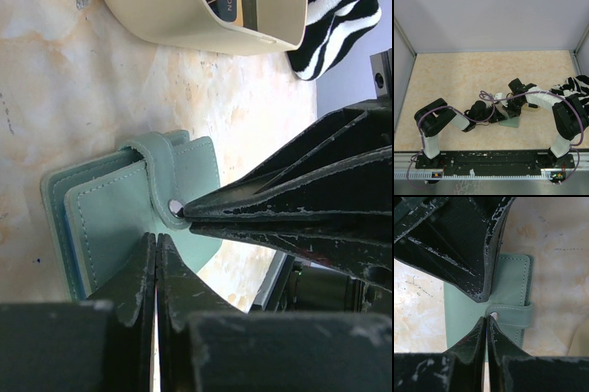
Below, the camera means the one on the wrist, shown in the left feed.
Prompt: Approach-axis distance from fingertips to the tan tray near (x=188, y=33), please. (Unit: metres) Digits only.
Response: 0.062

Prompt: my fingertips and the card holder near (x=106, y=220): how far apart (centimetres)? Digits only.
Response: 2.9

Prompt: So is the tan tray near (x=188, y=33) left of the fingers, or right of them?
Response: right

